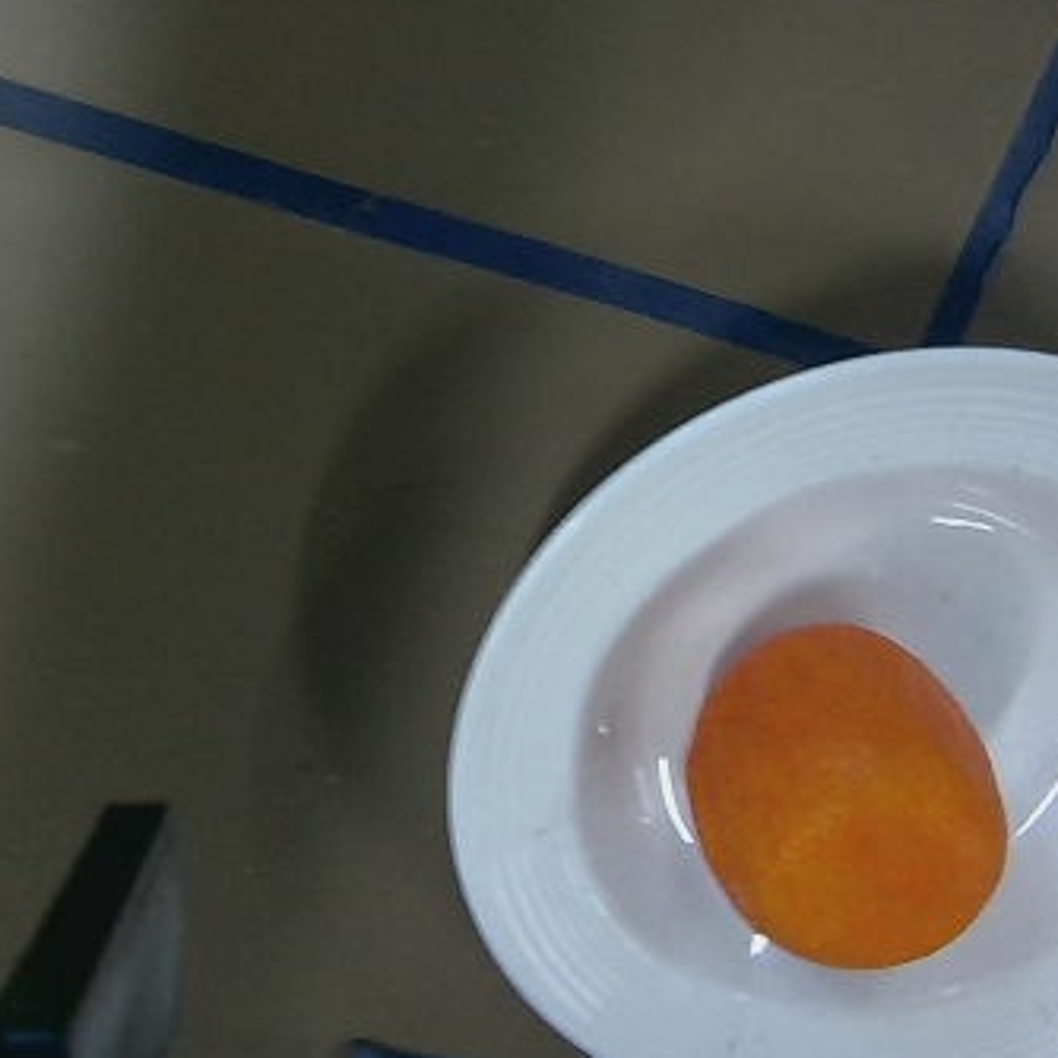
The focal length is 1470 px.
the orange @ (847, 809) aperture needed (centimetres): 6.6
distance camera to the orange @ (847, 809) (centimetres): 31.7
